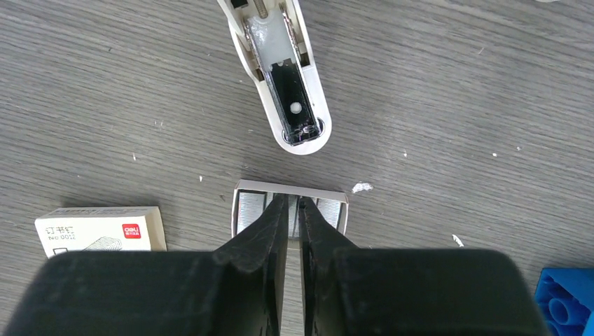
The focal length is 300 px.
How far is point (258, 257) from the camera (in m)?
0.075
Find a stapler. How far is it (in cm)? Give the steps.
Location: (267, 24)
Edge pixels: (253, 80), (313, 58)
Size in pixels = sqrt((313 - 253)^2 + (80 - 58)^2) = 64 px
Actual size: about 2.6 cm
Depth = focal length * actual size / size in pixels = 300 * 2.6 / 64 = 12.2 cm
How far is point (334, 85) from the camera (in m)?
0.140
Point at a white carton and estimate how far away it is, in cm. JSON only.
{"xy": [75, 229], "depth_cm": 14.9}
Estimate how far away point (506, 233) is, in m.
0.166
